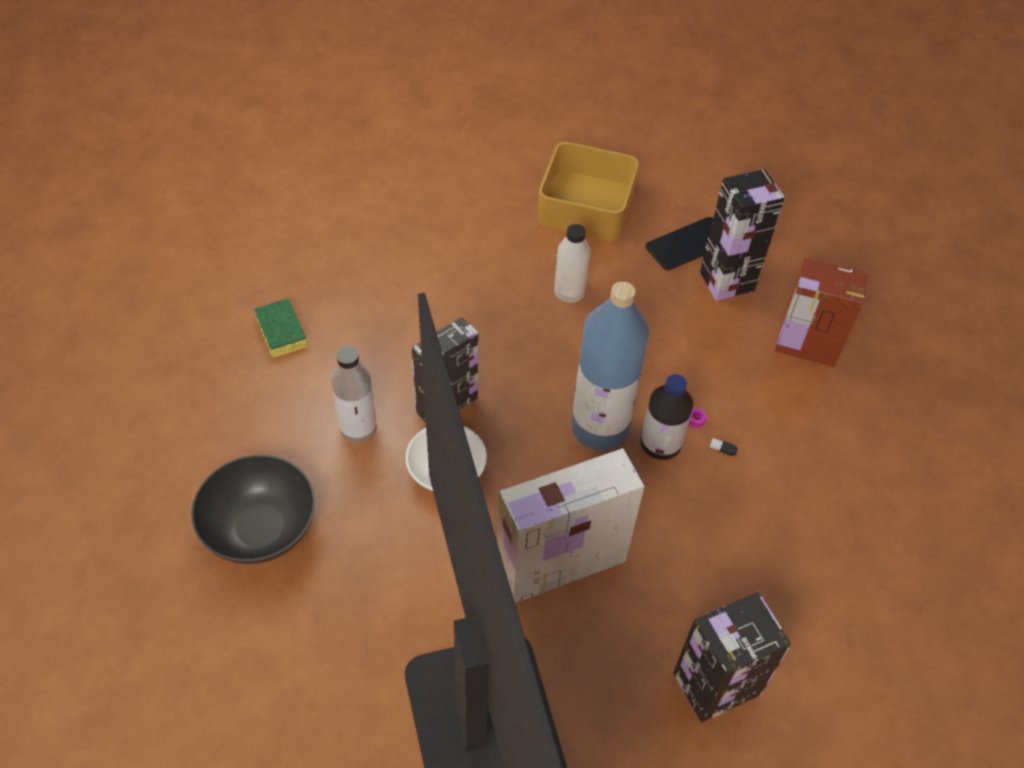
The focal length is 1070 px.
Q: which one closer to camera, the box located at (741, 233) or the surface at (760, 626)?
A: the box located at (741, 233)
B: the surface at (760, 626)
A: B
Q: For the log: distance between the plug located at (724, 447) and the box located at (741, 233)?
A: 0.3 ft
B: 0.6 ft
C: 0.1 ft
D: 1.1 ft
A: D
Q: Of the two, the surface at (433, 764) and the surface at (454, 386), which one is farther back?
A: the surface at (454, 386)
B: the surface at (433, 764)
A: A
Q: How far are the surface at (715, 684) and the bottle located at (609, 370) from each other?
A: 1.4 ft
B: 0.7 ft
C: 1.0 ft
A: A
